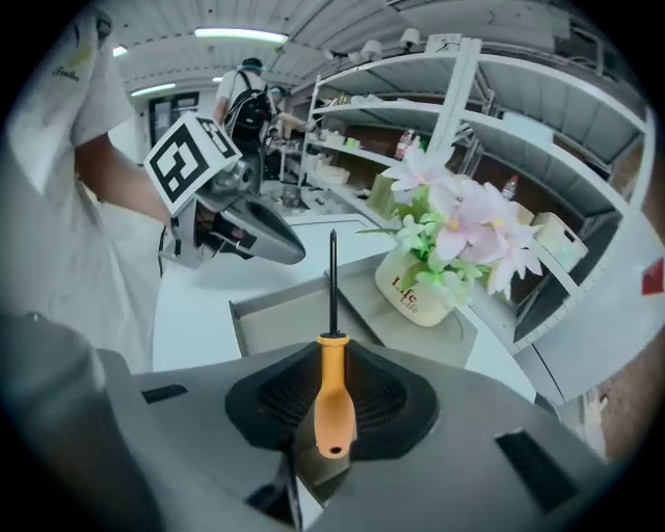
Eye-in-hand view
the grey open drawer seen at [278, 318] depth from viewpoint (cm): 21.0
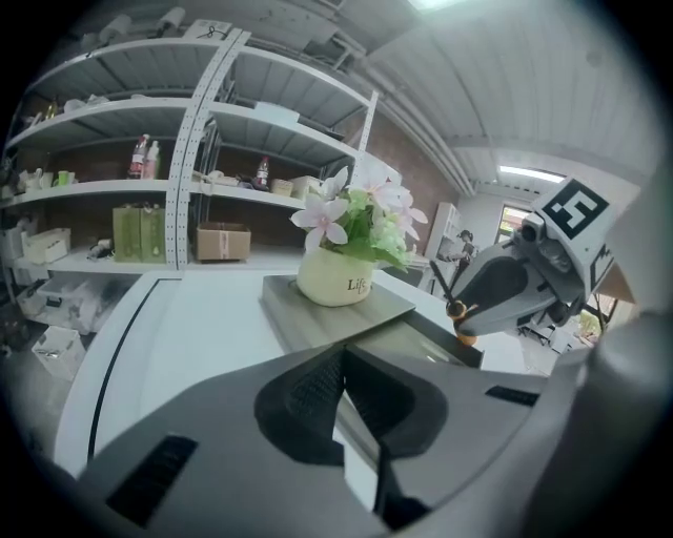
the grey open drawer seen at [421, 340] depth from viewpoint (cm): 25.5
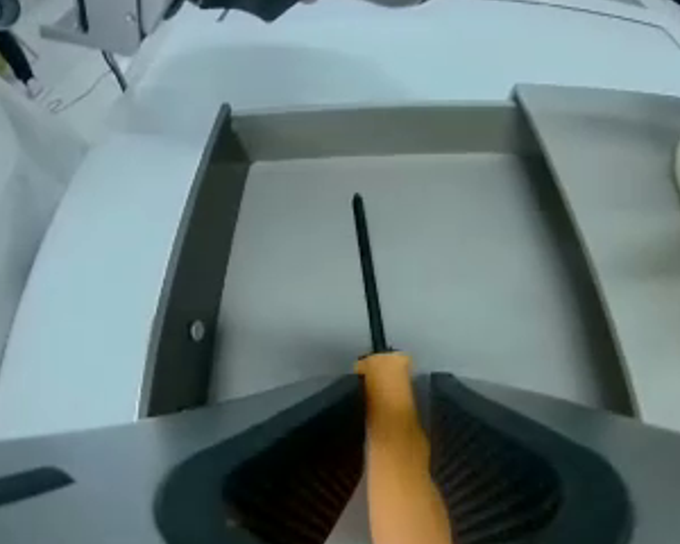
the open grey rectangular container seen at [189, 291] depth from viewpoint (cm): 12.8
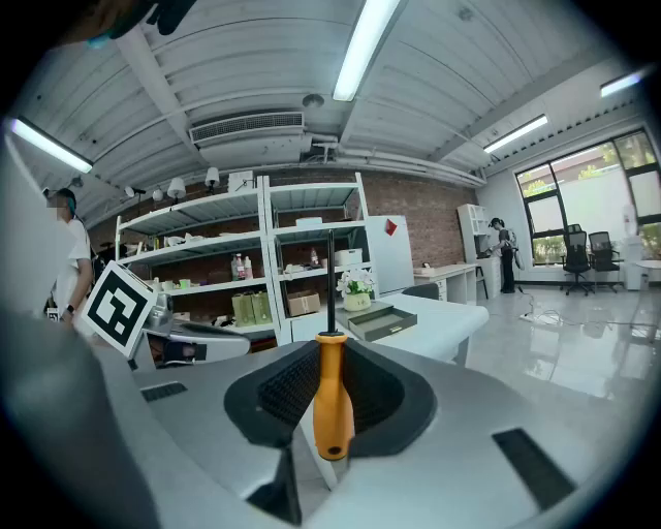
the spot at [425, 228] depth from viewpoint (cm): 252.5
